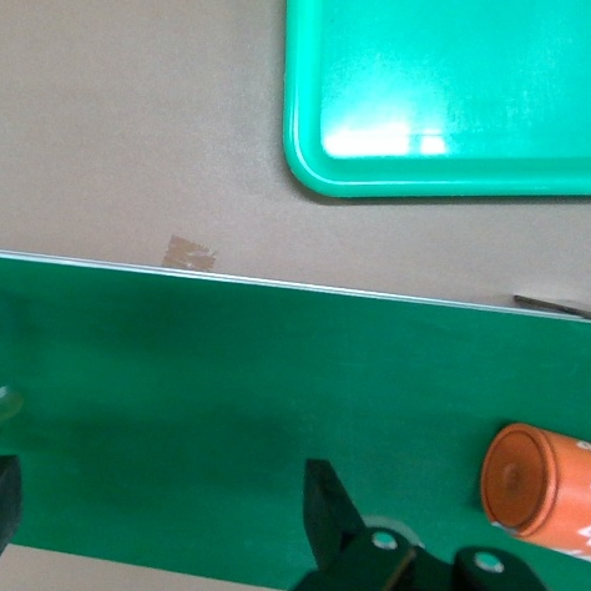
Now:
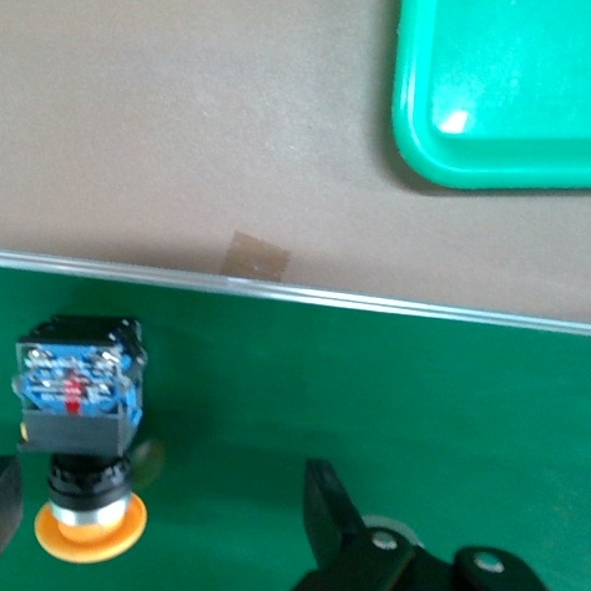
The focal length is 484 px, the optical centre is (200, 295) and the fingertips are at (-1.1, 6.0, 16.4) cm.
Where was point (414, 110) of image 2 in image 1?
[299, 136]
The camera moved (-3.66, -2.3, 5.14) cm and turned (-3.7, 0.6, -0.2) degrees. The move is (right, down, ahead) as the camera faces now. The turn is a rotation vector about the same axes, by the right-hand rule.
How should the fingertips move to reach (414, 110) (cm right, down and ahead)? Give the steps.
Same point in image 1: (299, 136)
Lens distortion: small
With the camera's turn undone = (299, 136) rotated by (3.7, -0.6, 0.2) degrees = (297, 101)
Shift in x = 297 - 414 = -117 px
Pixels from centre = 297 - 200 = 97 px
Depth = (focal length · move right - pixels from centre · move ahead) / shift = (484 · (-3.66) - 97 · 5.14) / (-117) = (-1771.44 - 498.58) / (-117) = -2270.02 / (-117) = 19.4 cm
Right of the camera = (x - centre x) · depth / focal length = (414 - 200) · 19.4 / 484 = 8.6 cm
Down from the camera = (y - centre y) · depth / focal length = (110 - 295) · 19.4 / 484 = -7.4 cm
From the fingertips = (right, down, depth) - fingertips = (8.6, -7.4, 19.4) - (-1.1, 6.0, 16.4) = (9.7, -13.4, 3.0) cm
Is that point where the fingertips would close? no
